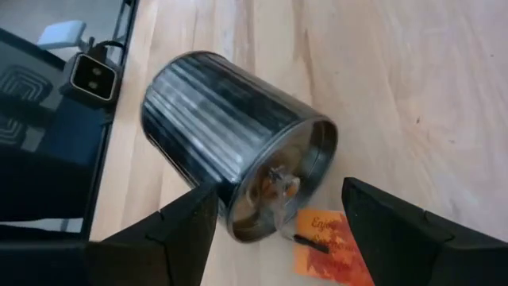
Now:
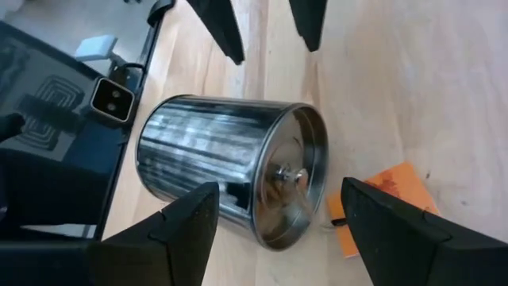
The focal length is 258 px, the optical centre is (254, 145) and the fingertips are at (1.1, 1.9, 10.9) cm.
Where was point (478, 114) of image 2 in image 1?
[462, 62]
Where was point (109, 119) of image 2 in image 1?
[92, 98]
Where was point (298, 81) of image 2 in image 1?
[289, 47]
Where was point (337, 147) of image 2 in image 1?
[332, 104]
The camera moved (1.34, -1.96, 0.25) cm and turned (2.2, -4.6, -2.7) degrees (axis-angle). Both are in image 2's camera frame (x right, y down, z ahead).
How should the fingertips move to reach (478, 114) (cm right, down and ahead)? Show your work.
In image 1: (462, 62)
Lens distortion: small
Without the rotation = (462, 62) rotated by (-2.2, 4.6, 2.7) degrees = (500, 78)
Parallax in y = 78 - 114 = -36 px
Pixels from centre = 78 - 145 = -67 px
Depth = (focal length × move down - pixels from centre × move ahead) / parallax = (258 × (-1.96) - (-67) × 0.25) / (-36) = (-505.68 - (-16.75)) / (-36) = -488.93 / (-36) = 13.6 cm
Right of the camera ≈ 12.0 cm
Down from the camera ≈ -1.7 cm
From the fingertips = (right, down, depth) - fingertips = (12.0, -1.7, 13.6) - (1.1, 1.9, 10.9) = (10.9, -3.6, 2.7) cm
Between the fingers? no
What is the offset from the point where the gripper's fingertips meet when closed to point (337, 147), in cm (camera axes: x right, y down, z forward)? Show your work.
In image 1: (332, 104)
Lens distortion: small
Without the rotation = (332, 104) rotated by (-2.2, 4.6, 2.7) degrees = (356, 117)
Parallax in y = 117 - 147 = -30 px
Pixels from centre = 117 - 145 = -28 px
Depth = (focal length × move down - pixels from centre × move ahead) / parallax = (258 × (-1.96) - (-28) × 0.25) / (-30) = (-505.68 - (-7)) / (-30) = -498.68 / (-30) = 16.6 cm
Right of the camera = (x - centre x) × depth / focal length = (337 - 254) × 16.6 / 258 = 5.3 cm
Down from the camera = (y - centre y) × depth / focal length = (147 - 145) × 16.6 / 258 = 0.1 cm
From the fingertips = (right, down, depth) - fingertips = (5.3, 0.1, 16.6) - (1.1, 1.9, 10.9) = (4.2, -1.8, 5.7) cm
Between the fingers? no
